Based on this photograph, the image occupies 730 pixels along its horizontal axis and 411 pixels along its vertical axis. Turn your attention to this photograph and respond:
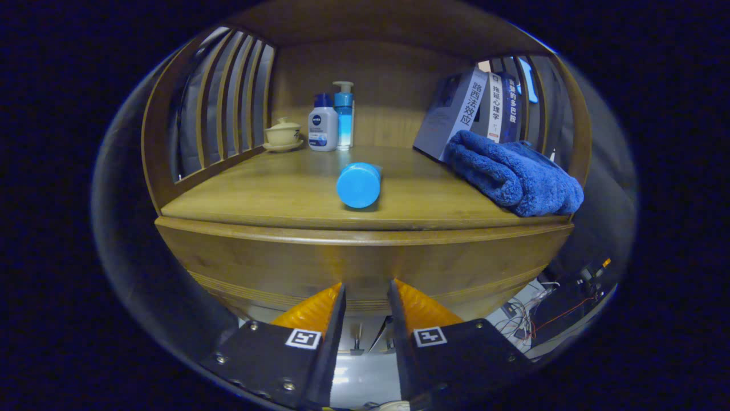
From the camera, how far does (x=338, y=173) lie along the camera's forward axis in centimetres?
21.2

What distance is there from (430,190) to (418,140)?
0.989ft

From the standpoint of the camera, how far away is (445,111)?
29.8 centimetres

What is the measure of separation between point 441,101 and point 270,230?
425 mm

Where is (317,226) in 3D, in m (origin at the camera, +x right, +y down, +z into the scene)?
(-0.035, 0.010, 0.122)

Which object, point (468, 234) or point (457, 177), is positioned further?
point (457, 177)

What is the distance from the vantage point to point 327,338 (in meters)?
0.067

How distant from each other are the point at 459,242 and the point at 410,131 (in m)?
0.396

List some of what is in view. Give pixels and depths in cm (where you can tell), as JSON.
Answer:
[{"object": "blue cylindrical container", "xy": [359, 184], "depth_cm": 12.4}, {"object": "blue pump bottle", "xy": [344, 117], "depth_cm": 32.6}, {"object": "slatted side rail", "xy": [228, 103]}, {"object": "blue towel", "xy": [513, 171], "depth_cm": 13.4}, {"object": "cabinet", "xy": [365, 268], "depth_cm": 13.0}, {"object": "countertop", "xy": [274, 194], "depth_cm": 15.3}]

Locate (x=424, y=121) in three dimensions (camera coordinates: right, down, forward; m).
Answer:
(0.135, -0.260, 0.396)

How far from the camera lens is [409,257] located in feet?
0.415

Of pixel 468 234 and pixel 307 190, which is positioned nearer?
pixel 468 234

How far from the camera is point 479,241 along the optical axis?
12.6 cm

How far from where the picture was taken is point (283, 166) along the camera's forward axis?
239mm

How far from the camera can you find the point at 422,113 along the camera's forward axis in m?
0.393

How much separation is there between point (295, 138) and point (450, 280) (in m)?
0.383

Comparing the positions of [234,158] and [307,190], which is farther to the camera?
[234,158]

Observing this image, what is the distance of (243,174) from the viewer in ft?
0.680
